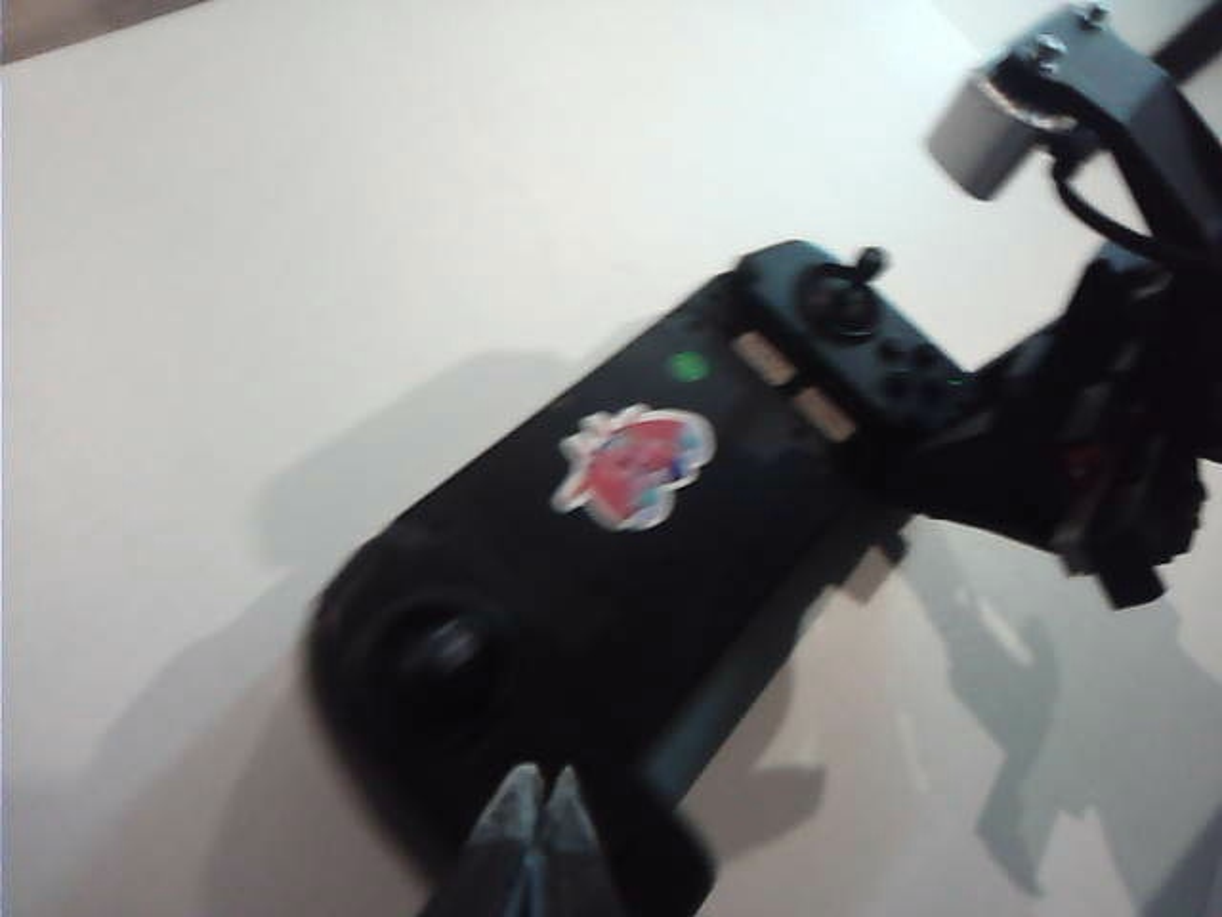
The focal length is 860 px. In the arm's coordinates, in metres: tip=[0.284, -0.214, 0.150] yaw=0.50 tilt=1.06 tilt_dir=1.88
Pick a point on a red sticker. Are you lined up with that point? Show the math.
Red sticker: pixel (638, 463)
Where the gripper would land if lowered straight down: (402, 884)
Offset right in the image ~ 0.044 m
Offset up in the image ~ 0.102 m
Image right, in the arm's axes = (cos(yaw), sin(yaw)) = (cos(0.50), sin(0.50)) = (0.878, 0.479)
Image up, in the arm's axes = (-sin(yaw), cos(yaw)) = (-0.479, 0.878)
Move = offset right * image right + offset up * image up = 0.044 * (0.878, 0.479) + 0.102 * (-0.479, 0.878) = (-0.010, 0.111) m
Target = tip + move = (0.284, -0.214) + (-0.010, 0.111) = (0.274, -0.103) m
Length of the move = sqrt((-0.010)**2 + 0.111**2) = 0.111 m
Lined up (within 0.02 m)? 0.111 >= 0.02, so no
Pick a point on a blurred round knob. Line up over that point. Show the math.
Blurred round knob: pixel (445, 652)
Where the gripper would land if lowered straight down: (402, 884)
Offset right in the image ~ -0.003 m
Offset up in the image ~ 0.041 m
Image right, in the arm's axes = (cos(yaw), sin(yaw)) = (cos(0.50), sin(0.50)) = (0.878, 0.479)
Image up, in the arm's axes = (-sin(yaw), cos(yaw)) = (-0.479, 0.878)
Move = offset right * image right + offset up * image up = -0.003 * (0.878, 0.479) + 0.041 * (-0.479, 0.878) = (-0.022, 0.035) m
Target = tip + move = (0.284, -0.214) + (-0.022, 0.035) = (0.262, -0.179) m
Length of the move = sqrt((-0.022)**2 + 0.035**2) = 0.041 m
Already lined up (within 0.02 m)? 0.041 >= 0.02, so no
